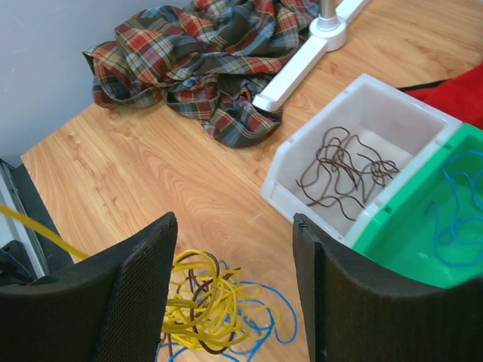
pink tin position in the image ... Not in view
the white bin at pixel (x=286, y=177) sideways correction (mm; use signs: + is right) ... +49
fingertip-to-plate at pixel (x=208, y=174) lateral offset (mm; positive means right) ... Not in view
